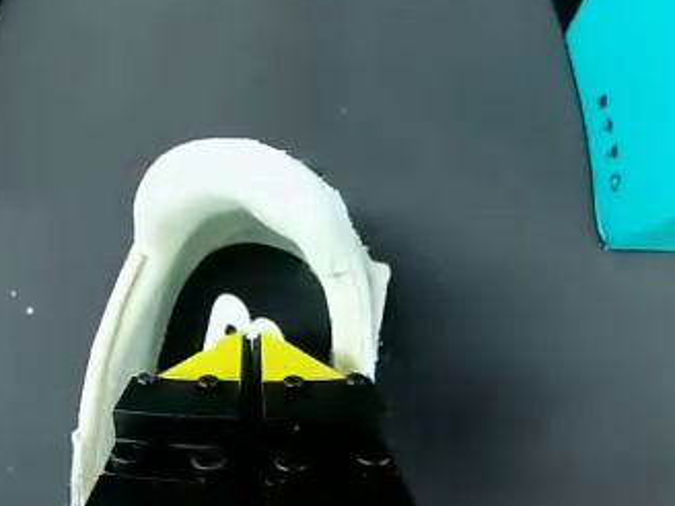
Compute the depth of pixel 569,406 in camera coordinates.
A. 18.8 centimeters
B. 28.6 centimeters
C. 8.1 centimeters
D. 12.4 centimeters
A.
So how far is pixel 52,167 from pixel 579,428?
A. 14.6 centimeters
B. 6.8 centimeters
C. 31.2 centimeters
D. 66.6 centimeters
C.
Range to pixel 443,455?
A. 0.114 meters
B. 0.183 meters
B.
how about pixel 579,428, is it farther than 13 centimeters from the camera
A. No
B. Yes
B.
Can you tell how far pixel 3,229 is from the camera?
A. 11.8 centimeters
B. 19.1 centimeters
B.
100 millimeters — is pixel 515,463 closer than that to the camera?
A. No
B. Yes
A.
